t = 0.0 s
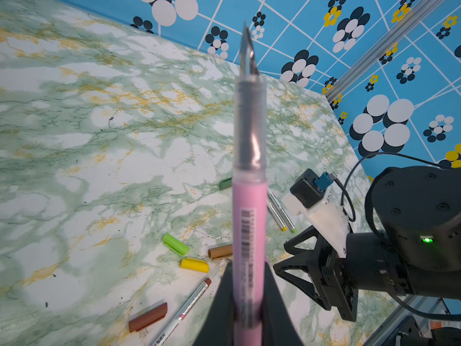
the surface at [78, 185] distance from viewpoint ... 11.1 in
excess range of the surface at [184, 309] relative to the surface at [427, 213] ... 5.5 in
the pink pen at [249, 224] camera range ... 2.5 in
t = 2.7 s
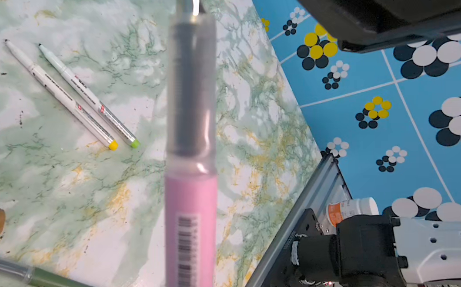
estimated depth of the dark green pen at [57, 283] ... 8.1 in
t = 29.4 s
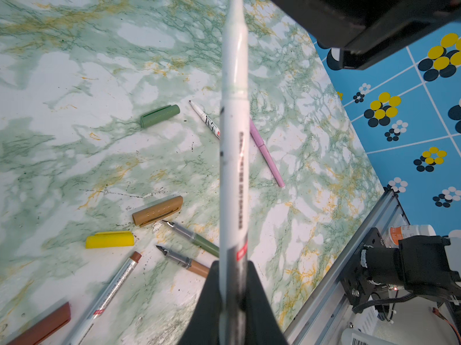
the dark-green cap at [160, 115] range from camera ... 10.1 in
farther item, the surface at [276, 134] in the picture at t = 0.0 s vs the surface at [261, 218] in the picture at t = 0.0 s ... the surface at [276, 134] in the picture at t = 0.0 s
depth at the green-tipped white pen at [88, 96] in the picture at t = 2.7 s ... 10.6 in
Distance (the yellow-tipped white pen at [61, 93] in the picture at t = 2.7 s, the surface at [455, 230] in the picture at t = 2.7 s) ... 17.3 in
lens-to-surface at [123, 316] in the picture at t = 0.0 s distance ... 9.8 in
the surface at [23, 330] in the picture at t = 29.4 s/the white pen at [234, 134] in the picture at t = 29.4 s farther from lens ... the surface at [23, 330] in the picture at t = 29.4 s
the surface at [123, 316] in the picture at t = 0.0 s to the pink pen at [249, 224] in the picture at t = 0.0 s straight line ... 10.4 in
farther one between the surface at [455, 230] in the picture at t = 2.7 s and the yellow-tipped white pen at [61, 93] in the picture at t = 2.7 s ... the surface at [455, 230] in the picture at t = 2.7 s
